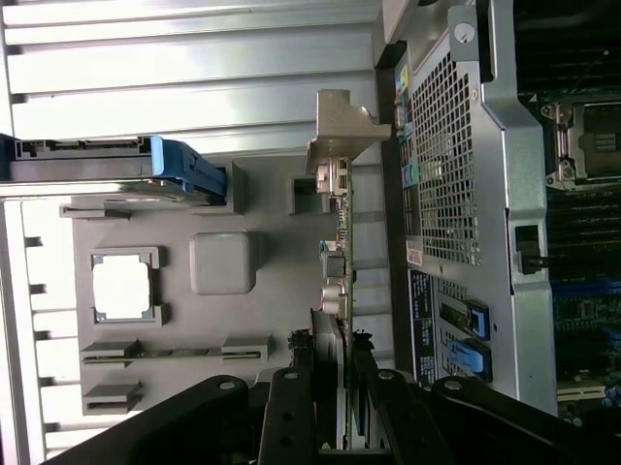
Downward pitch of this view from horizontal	88 degrees
